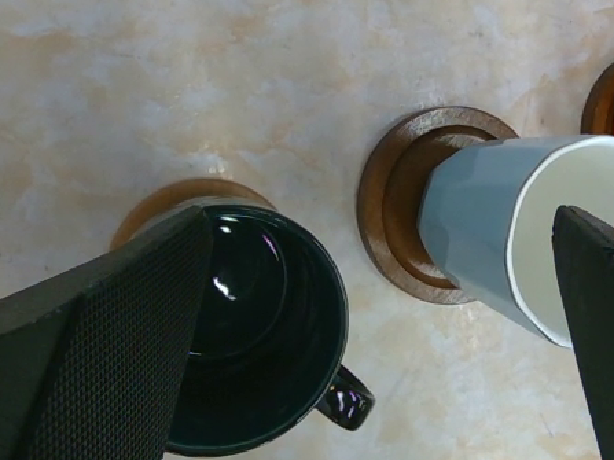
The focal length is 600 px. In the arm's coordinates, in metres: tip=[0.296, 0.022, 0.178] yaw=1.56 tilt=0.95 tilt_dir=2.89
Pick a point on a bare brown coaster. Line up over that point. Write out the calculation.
Bare brown coaster: pixel (441, 131)
Where the gripper would land: (280, 195)
Gap right in the picture ≈ 0.086 m
Gap up in the picture ≈ 0.035 m
Picture right, in the arm's axes = (cos(yaw), sin(yaw)) = (cos(1.56), sin(1.56)) = (0.011, 1.000)
Picture up, in the arm's axes = (-sin(yaw), cos(yaw)) = (-1.000, 0.011)
Move = gap right × picture right + gap up × picture up = 0.086 × (0.011, 1.000) + 0.035 × (-1.000, 0.011) = (-0.034, 0.086) m
Target = tip + move = (0.296, 0.022) + (-0.034, 0.086) = (0.262, 0.108) m
Length of the move = √((-0.034)² + 0.086²) = 0.092 m
Already lined up (within 0.02 m)? 0.092 ≥ 0.02, so no
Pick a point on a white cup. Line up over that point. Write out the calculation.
White cup: pixel (502, 186)
Where the gripper would land: (280, 195)
Gap right in the picture ≈ 0.069 m
Gap up in the picture ≈ 0.007 m
Picture right, in the arm's axes = (cos(yaw), sin(yaw)) = (cos(1.56), sin(1.56)) = (0.011, 1.000)
Picture up, in the arm's axes = (-sin(yaw), cos(yaw)) = (-1.000, 0.011)
Move = gap right × picture right + gap up × picture up = 0.069 × (0.011, 1.000) + 0.007 × (-1.000, 0.011) = (-0.006, 0.069) m
Target = tip + move = (0.296, 0.022) + (-0.006, 0.069) = (0.290, 0.091) m
Length of the move = √((-0.006)² + 0.069²) = 0.069 m
Already lined up (within 0.02 m)? 0.069 ≥ 0.02, so no
